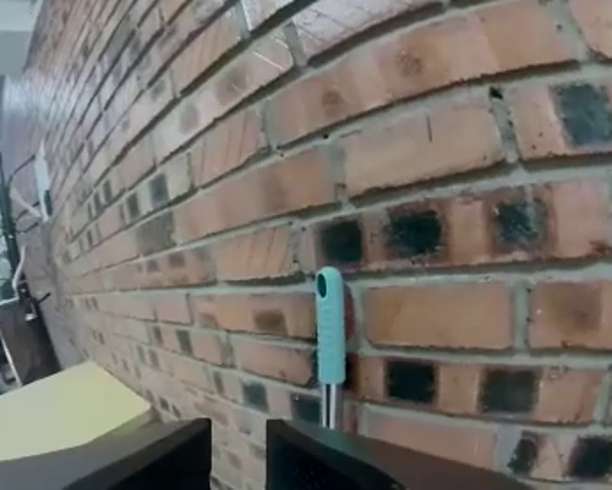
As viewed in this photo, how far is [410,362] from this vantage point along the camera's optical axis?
0.209 metres

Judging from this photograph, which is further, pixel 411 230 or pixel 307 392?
pixel 307 392

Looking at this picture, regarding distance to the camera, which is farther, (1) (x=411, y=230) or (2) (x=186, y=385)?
(2) (x=186, y=385)

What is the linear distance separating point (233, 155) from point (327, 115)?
0.350 ft

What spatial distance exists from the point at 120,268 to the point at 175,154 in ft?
1.004

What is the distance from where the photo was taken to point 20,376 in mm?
1451

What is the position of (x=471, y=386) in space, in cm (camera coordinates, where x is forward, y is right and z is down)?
(18.6, 13.7, 10.4)

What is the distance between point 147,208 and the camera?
37.1cm

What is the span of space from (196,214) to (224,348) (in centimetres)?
18.2

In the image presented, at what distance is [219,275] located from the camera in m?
0.309

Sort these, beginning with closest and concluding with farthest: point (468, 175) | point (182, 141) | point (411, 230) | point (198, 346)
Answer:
1. point (468, 175)
2. point (411, 230)
3. point (182, 141)
4. point (198, 346)

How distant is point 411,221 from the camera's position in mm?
200

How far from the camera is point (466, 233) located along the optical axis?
18.3 centimetres

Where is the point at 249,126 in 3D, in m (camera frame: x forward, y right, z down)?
(0.257, -0.051, -0.120)

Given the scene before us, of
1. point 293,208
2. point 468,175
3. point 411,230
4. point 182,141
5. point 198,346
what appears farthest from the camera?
point 198,346

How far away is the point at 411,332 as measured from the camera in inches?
8.17

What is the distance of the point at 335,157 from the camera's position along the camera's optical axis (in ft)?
0.726

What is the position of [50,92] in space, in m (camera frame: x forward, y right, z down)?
(0.619, -0.835, -0.597)

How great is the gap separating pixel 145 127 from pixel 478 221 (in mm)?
419

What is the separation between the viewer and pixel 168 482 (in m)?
0.057

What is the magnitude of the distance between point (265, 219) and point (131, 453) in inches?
9.04

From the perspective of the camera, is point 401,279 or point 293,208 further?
point 293,208

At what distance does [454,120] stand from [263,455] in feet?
1.475
